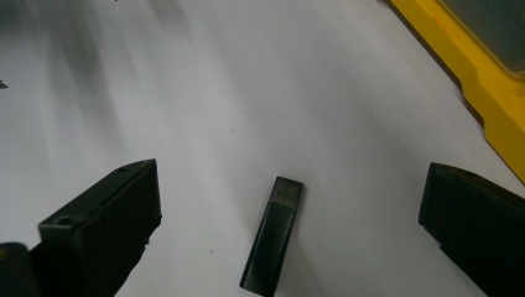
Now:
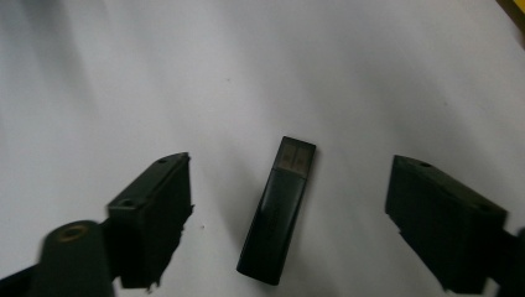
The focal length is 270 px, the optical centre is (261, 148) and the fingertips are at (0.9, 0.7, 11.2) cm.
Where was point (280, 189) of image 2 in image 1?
[274, 219]
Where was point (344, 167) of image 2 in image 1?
[327, 201]
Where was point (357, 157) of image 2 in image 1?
[337, 193]
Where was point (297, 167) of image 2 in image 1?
[288, 201]
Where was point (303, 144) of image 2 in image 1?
[293, 182]
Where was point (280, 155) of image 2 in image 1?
[274, 191]
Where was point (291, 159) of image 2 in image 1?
[283, 194]
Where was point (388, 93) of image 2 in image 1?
[361, 140]
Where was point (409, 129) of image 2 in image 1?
[379, 170]
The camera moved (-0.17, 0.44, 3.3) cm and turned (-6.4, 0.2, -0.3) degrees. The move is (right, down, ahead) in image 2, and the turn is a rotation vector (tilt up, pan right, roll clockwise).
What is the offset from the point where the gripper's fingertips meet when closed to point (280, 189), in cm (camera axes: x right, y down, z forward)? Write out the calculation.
Match in image 1: (274, 219)
Lens distortion: small
Without the rotation = (274, 219) rotated by (6.4, -0.2, 0.3) degrees = (272, 188)
Parallax in x = 272 - 280 = -8 px, too small to triangulate
Estimated depth: about 11.6 cm
Right of the camera = (x - centre x) * depth / focal length = (280 - 261) * 11.6 / 270 = 0.8 cm
Down from the camera = (y - centre y) * depth / focal length = (189 - 148) * 11.6 / 270 = 1.8 cm
From the fingertips = (right, down, depth) - fingertips = (0.8, 1.8, 11.6) - (0.9, 0.7, 11.2) = (-0.1, 1.1, 0.4) cm
Between the fingers? maybe
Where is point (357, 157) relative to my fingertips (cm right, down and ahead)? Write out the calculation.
Match in image 1: (337, 193)
Lens distortion: small
Without the rotation = (337, 193) rotated by (6.4, -0.2, 0.3) degrees = (335, 163)
Parallax in x = 335 - 357 = -22 px
Pixels from centre = 335 - 261 = 74 px
Depth = (focal length * move right - pixels from centre * move ahead) / parallax = (270 * (-0.17) - 74 * 3.3) / (-22) = (-45.9 - 244.2) / (-22) = -290.1 / (-22) = 13.2 cm
Right of the camera = (x - centre x) * depth / focal length = (357 - 261) * 13.2 / 270 = 4.7 cm
Down from the camera = (y - centre y) * depth / focal length = (157 - 148) * 13.2 / 270 = 0.4 cm
From the fingertips = (right, down, depth) - fingertips = (4.7, 0.4, 13.2) - (0.9, 0.7, 11.2) = (3.8, -0.3, 2.0) cm
Between the fingers? no
